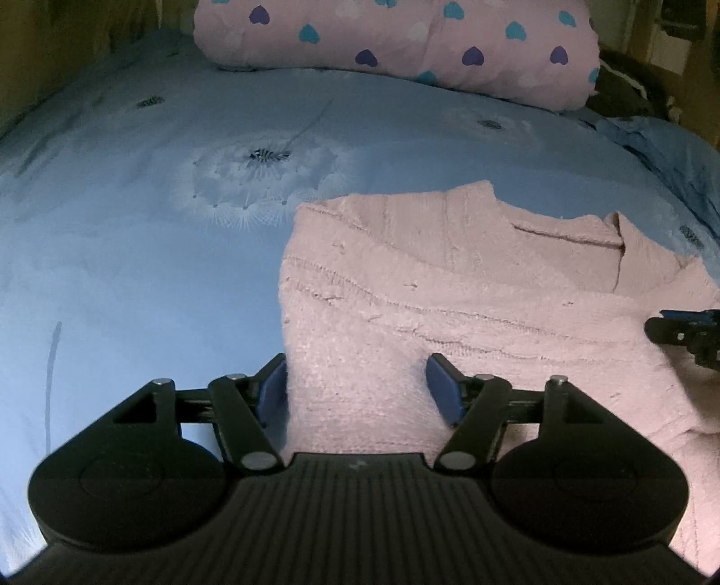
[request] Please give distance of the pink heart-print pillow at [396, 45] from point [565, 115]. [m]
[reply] around 0.419 m
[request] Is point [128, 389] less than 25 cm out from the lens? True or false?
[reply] true
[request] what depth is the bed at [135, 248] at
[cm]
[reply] around 20.7 cm
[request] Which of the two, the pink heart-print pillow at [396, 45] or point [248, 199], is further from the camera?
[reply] the pink heart-print pillow at [396, 45]
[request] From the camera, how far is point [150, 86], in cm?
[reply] around 52.9 cm
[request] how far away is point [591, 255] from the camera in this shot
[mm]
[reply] around 239 mm
